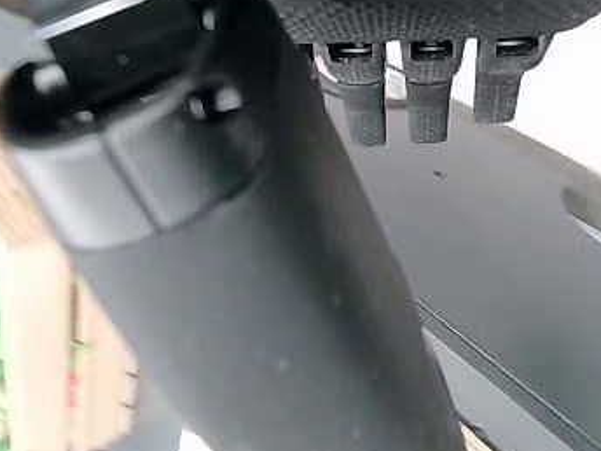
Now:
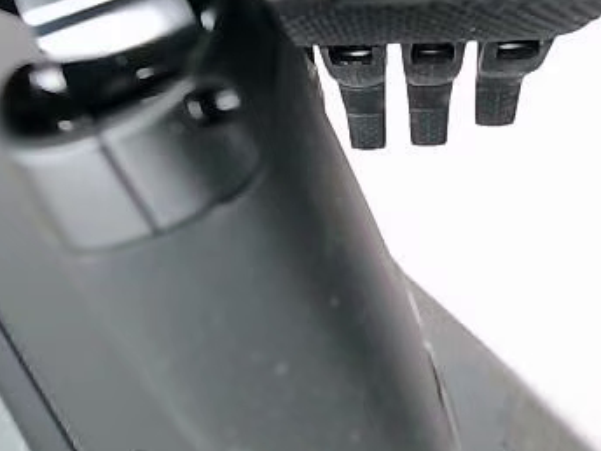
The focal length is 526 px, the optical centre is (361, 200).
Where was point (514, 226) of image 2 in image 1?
[560, 44]
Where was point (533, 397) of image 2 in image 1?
[596, 174]
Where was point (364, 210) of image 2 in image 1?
on the gripper
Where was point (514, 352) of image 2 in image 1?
[576, 144]
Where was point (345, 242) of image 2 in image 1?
on the gripper
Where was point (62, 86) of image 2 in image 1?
on the gripper
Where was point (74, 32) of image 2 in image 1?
moved
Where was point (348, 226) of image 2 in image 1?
on the gripper
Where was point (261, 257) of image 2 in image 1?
on the gripper
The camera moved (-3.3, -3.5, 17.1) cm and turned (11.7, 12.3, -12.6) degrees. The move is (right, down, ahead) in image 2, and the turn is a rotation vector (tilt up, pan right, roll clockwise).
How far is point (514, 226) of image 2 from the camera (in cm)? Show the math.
Match in image 1: (560, 44)
Lens distortion: small
Corrected for the turn = (560, 44) rotated by (-11.7, -12.3, 12.6) degrees = (450, 192)
Parallax in x = 450 − 514 = -64 px
Pixels from centre = 450 − 361 = 89 px
Depth = (focal length × move right − pixels from centre × move ahead) ÷ parallax = (526 × (-3.3) − 89 × 17.1) ÷ (-64) = (-1735.8 − 1521.9) ÷ (-64) = -3257.7 ÷ (-64) = 50.9 cm
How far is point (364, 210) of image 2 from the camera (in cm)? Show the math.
Match in image 1: it moves with the camera, so can't triangulate
Depth ≈ 7.7 cm
